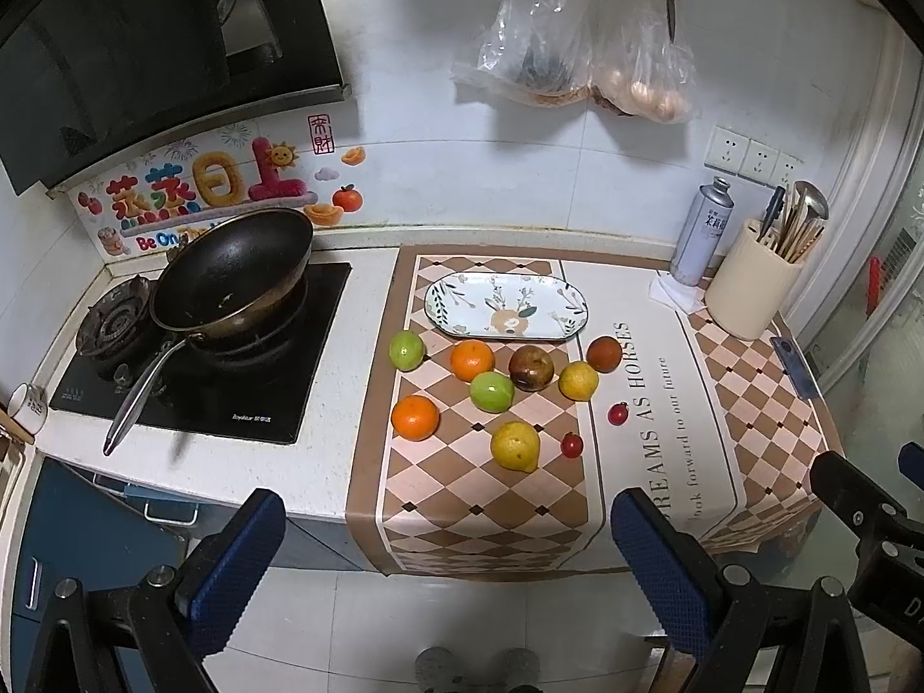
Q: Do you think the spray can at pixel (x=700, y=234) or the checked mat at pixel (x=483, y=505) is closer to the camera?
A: the checked mat
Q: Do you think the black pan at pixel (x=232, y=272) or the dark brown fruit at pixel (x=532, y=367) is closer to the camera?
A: the dark brown fruit
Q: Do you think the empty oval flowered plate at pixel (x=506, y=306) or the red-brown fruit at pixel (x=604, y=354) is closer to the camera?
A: the red-brown fruit
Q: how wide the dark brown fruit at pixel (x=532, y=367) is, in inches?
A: ~2.5in
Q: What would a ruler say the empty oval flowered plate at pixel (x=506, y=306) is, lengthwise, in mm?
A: ~280mm
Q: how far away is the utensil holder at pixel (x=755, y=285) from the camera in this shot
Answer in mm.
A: ~543mm
